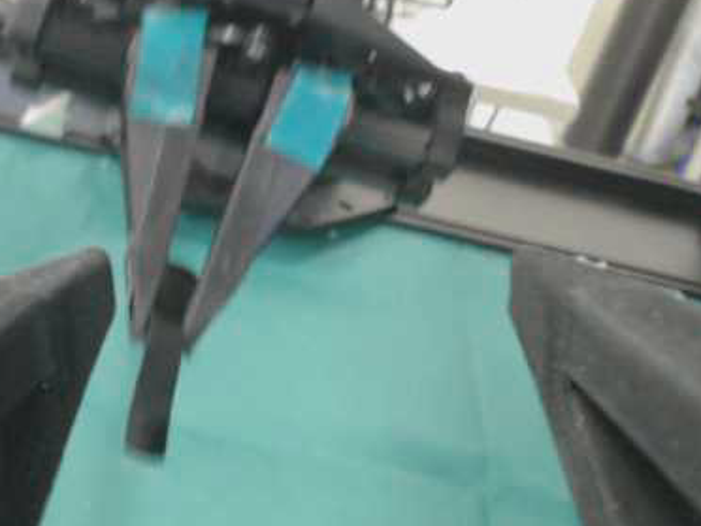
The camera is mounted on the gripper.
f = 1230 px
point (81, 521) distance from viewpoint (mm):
542
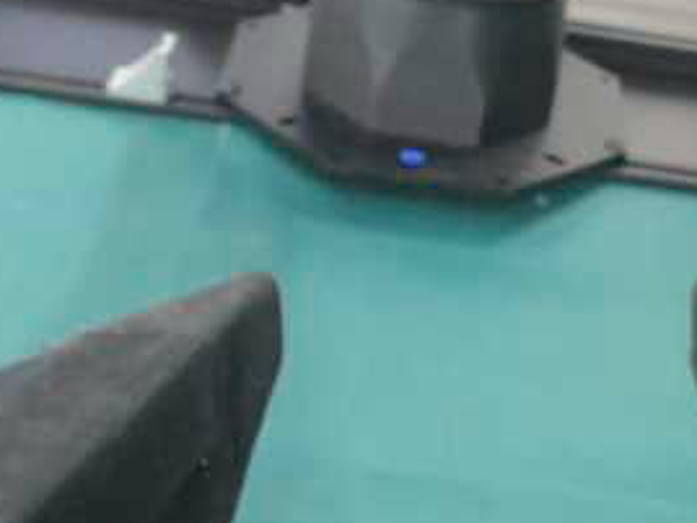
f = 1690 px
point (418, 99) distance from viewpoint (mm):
805
